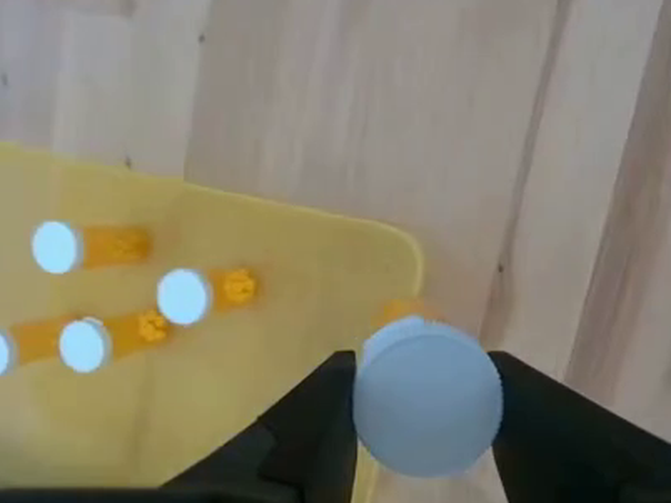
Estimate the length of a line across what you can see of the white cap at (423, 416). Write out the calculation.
Real span ~ 2.8 cm
Endpoints: (409, 475), (447, 324)
Span in pixels = sqrt((447 - 409)**2 + (475 - 324)**2) = 156 px
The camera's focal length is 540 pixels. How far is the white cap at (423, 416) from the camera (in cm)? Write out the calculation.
Depth = focal length * real span / span in pixels = 540 * 2.8 / 156 = 9.7 cm
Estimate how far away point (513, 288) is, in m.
0.281
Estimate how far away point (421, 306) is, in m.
0.283
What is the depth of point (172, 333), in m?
0.326
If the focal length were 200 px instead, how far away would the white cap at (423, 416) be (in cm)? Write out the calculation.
Depth = focal length * real span / span in pixels = 200 * 2.8 / 156 = 3.6 cm
